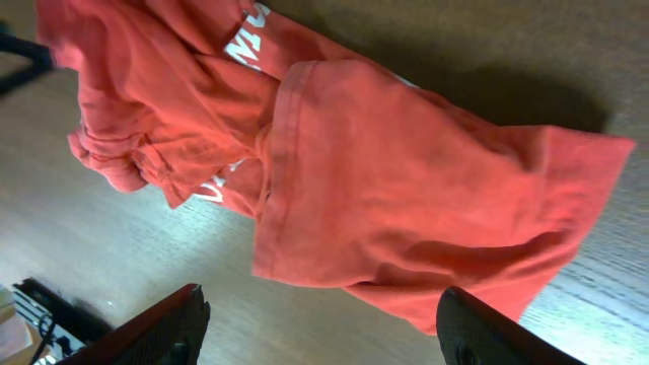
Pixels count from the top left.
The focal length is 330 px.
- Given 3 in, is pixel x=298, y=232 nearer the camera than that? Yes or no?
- no
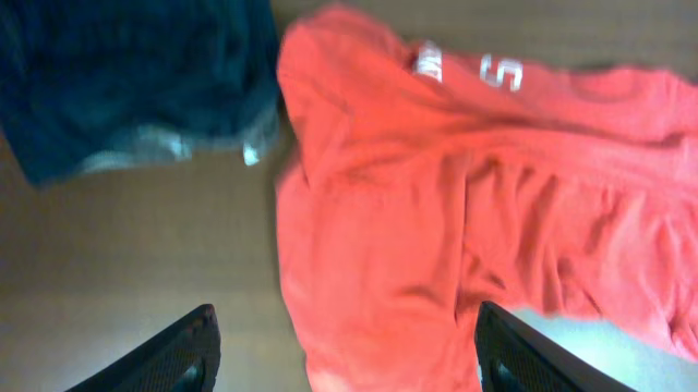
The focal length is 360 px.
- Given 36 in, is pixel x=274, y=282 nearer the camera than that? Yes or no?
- yes
